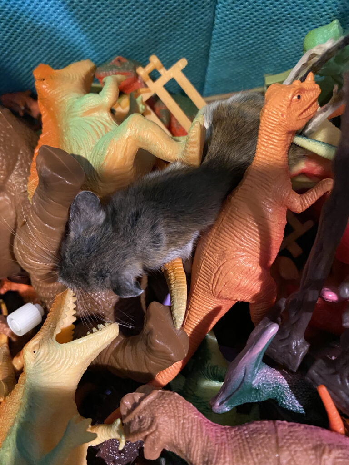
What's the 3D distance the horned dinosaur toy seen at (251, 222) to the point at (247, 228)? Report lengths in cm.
~0.2 centimetres.
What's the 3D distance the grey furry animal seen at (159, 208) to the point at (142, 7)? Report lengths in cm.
~8.2 centimetres.
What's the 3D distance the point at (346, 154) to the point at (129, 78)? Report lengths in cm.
~12.2 centimetres.
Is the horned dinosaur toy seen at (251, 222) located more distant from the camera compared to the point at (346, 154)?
Yes.
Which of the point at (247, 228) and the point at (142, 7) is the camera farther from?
The point at (142, 7).
